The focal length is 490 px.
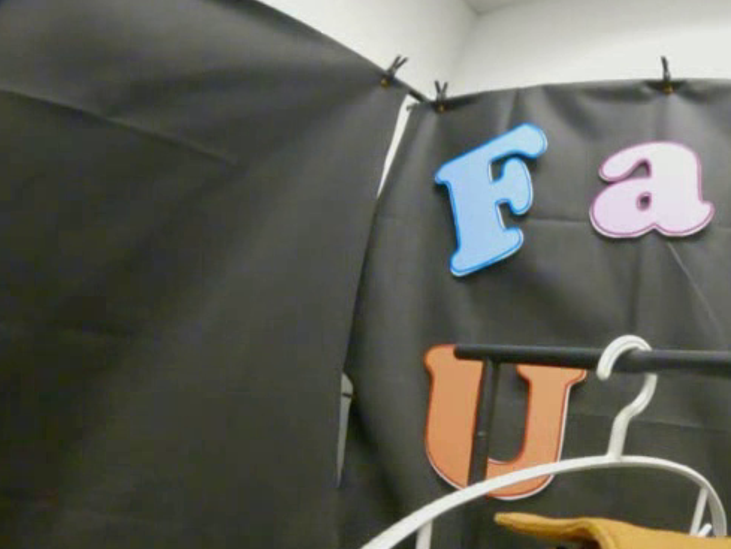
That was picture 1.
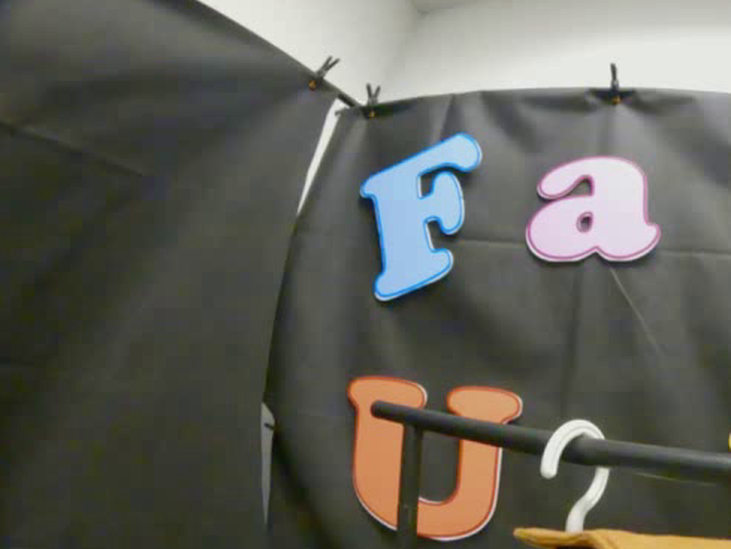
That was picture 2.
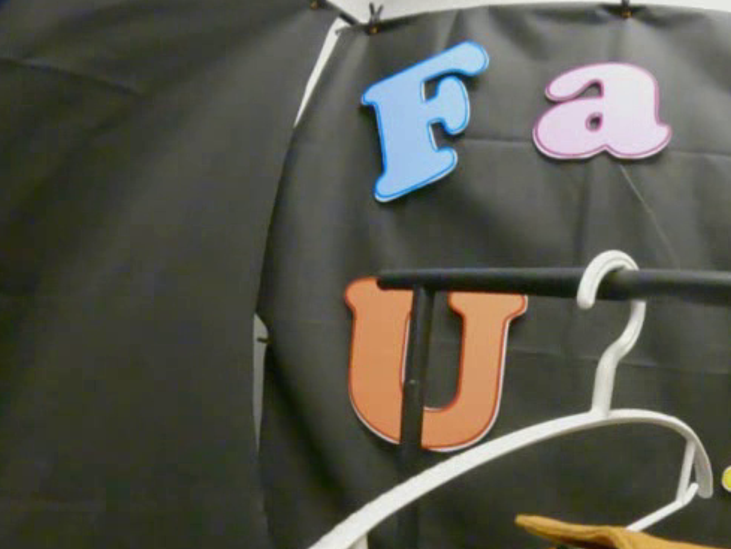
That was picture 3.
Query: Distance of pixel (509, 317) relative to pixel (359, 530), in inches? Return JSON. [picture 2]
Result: {"result_in": 17.8}
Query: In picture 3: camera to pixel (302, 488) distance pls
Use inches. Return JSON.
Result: {"result_in": 29.9}
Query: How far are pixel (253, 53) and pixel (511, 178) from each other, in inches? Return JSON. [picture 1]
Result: {"result_in": 24.2}
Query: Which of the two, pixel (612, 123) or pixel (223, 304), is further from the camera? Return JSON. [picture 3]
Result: {"result": "pixel (223, 304)"}
